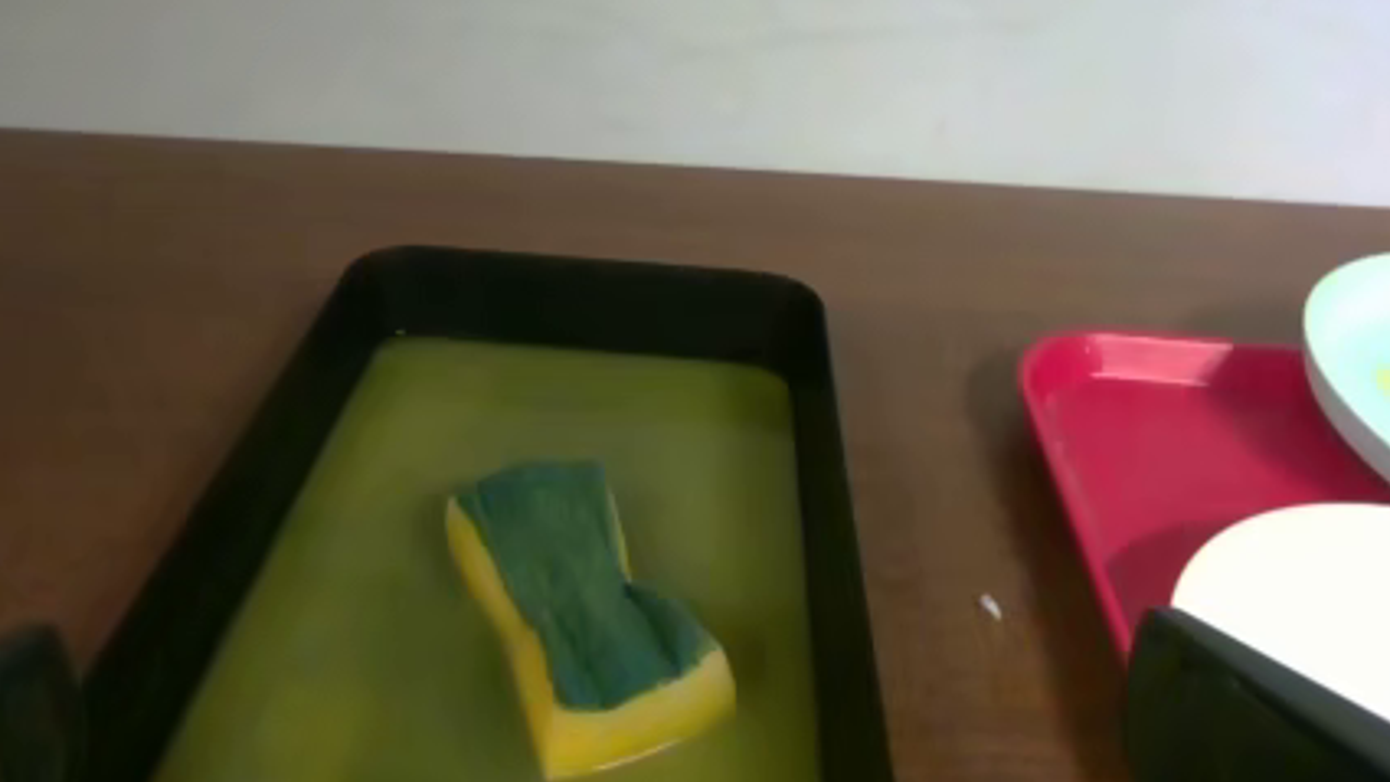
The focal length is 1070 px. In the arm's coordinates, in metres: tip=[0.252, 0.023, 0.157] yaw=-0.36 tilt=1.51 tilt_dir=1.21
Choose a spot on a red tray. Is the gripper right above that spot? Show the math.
Red tray: at (1146, 446)
Spot straight below the gripper: below the image
Error right in the image ≈ 0.213 m
Error up in the image ≈ 0.258 m
Image right, in the arm's axes = (cos(yaw), sin(yaw)) = (cos(-0.36), sin(-0.36)) = (0.936, -0.352)
Image up, in the arm's axes = (-sin(yaw), cos(yaw)) = (0.352, 0.936)
Move = error right × image right + error up × image up = 0.213 × (0.936, -0.352) + 0.258 × (0.352, 0.936) = (0.290, 0.167) m
New position = tip + move = (0.252, 0.023) + (0.290, 0.167) = (0.542, 0.190) m
Length of the move = √(0.290² + 0.167²) = 0.335 m
Lined up (within 0.02 m)? 0.335 ≥ 0.02, so no
